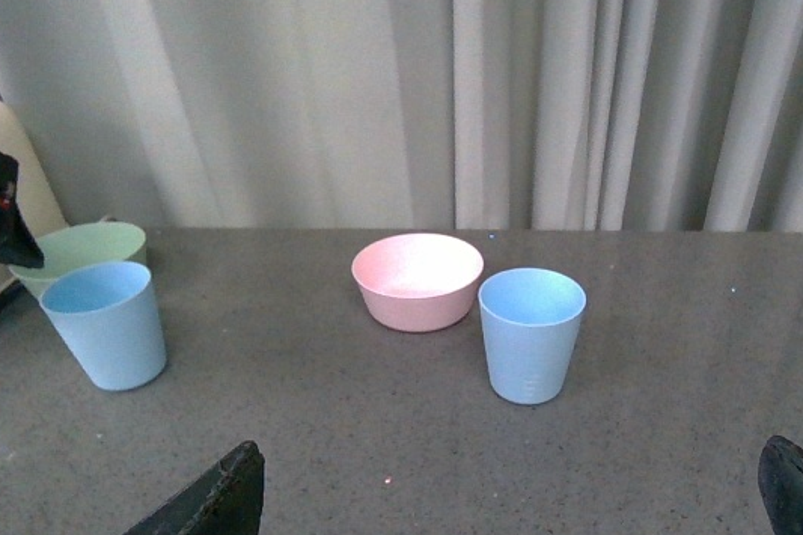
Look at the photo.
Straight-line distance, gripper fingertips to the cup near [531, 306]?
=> The cup near [531, 306] is 37.9 centimetres away.
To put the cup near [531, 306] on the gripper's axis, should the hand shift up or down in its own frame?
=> Move down.
